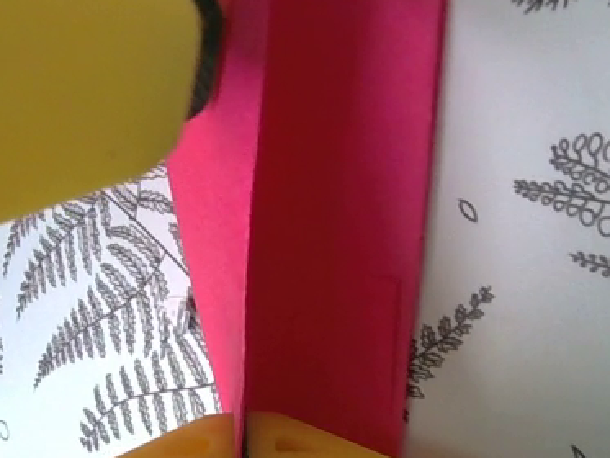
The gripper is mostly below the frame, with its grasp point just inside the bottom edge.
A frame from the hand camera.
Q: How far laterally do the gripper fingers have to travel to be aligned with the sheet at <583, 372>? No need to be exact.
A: 4 cm to the right.
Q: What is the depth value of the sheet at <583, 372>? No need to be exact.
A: 7 cm.
